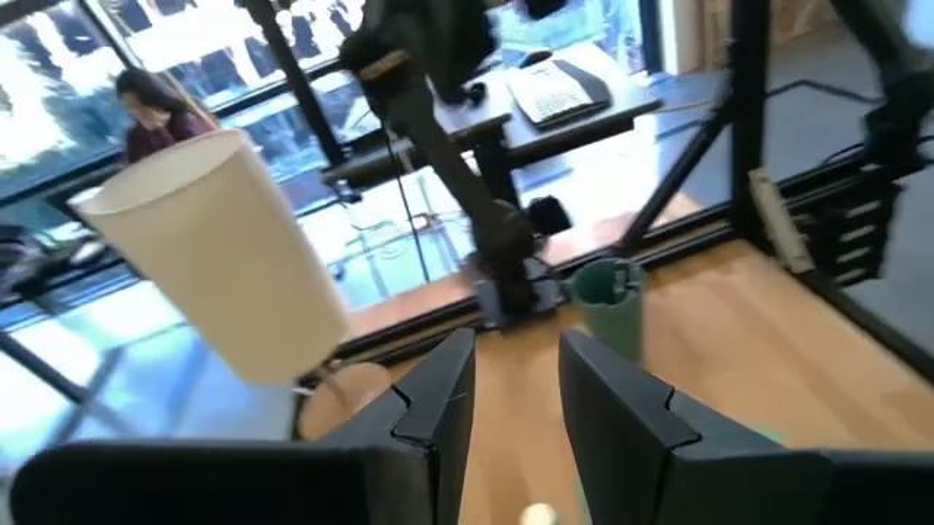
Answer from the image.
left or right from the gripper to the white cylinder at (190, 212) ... Left
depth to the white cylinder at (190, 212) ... 0.405 m
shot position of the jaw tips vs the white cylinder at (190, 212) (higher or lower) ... Lower
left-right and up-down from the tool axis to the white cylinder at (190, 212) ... Left: 0.254 m and down: 0.038 m
